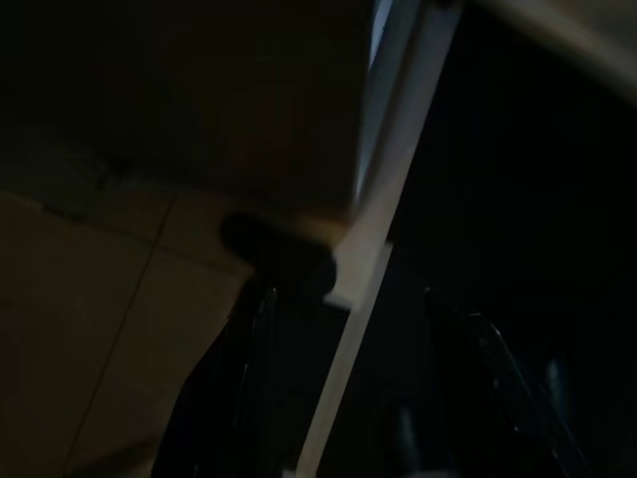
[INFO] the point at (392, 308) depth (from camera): 58 centimetres.
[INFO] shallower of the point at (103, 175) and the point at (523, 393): The point at (523, 393).
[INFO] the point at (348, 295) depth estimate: 59 centimetres.
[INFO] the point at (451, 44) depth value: 64 centimetres.
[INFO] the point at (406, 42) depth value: 64 centimetres.
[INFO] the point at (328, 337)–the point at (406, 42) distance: 47 centimetres.
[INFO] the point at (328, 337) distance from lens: 58 centimetres.
